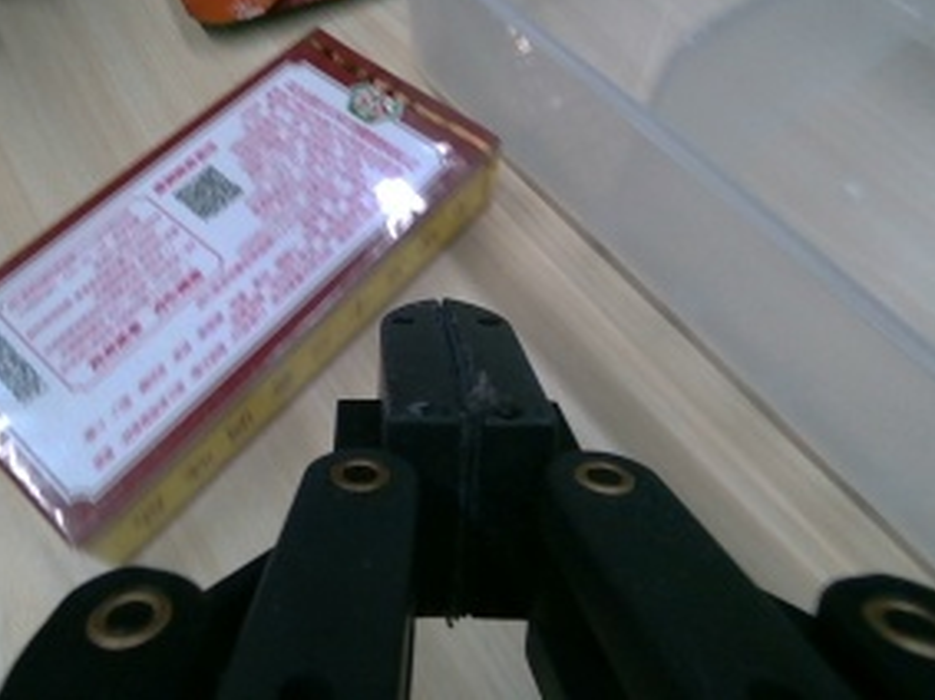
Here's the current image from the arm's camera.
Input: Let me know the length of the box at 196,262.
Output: ~11.7 centimetres.
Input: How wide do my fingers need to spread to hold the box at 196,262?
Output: ~6.2 centimetres.
